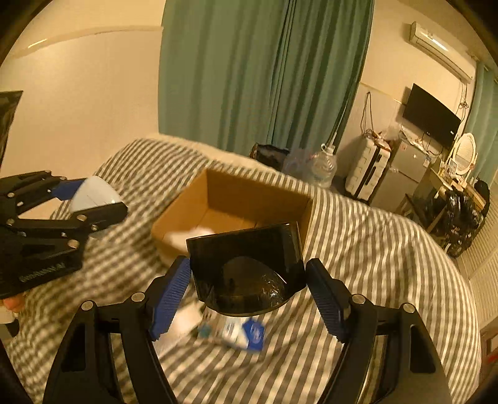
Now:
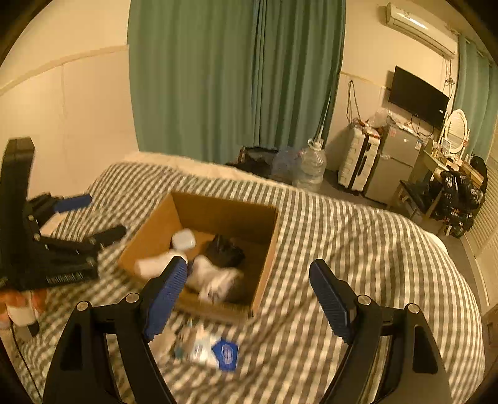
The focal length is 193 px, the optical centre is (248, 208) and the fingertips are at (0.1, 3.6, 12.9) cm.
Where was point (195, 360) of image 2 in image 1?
[226, 338]
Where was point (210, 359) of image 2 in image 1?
[240, 337]
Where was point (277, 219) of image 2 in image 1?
[311, 204]
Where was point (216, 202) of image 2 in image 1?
[252, 184]
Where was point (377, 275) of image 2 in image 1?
[391, 267]
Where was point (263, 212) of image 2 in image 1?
[297, 198]
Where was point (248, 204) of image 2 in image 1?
[280, 189]
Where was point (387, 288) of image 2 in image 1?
[400, 279]
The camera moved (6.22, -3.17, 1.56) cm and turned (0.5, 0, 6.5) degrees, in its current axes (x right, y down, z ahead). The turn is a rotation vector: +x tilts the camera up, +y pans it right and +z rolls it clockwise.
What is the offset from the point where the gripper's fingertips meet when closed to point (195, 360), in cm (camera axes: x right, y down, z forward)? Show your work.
Match in image 1: (226, 338)
Lens distortion: too large to triangulate
Estimated depth ~ 19.0 cm
Right of the camera ~ -7.1 cm
Down from the camera ~ 20.5 cm
From the fingertips = (right, down, depth) - fingertips = (-7.1, 20.5, 19.0) - (0.1, 3.6, 12.9) = (-7.2, 16.9, 6.1) cm
Between the fingers? no
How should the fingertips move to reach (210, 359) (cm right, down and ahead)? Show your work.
Match in image 1: (240, 337)
Lens distortion: too large to triangulate
Estimated depth ~ 19.9 cm
Right of the camera ~ -5.3 cm
Down from the camera ~ 20.8 cm
From the fingertips = (right, down, depth) - fingertips = (-5.3, 20.8, 19.9) - (0.1, 3.6, 12.9) = (-5.4, 17.2, 7.0) cm
Between the fingers? no
